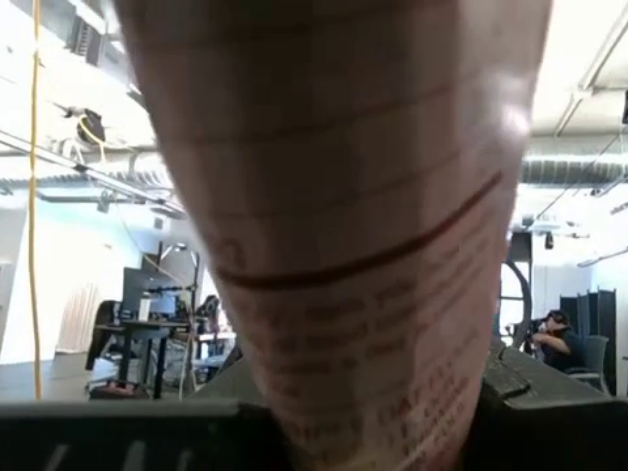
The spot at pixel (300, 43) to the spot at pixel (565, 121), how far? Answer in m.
4.41

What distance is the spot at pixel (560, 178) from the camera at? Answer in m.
3.74

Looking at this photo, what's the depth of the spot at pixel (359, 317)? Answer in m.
0.05

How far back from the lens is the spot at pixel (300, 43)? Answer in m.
0.04

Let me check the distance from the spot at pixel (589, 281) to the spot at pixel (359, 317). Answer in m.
5.25

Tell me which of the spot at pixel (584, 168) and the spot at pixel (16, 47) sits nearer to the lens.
spot at pixel (16, 47)

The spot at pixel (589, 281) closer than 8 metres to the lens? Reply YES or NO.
YES

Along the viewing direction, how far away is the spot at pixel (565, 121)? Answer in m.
3.68

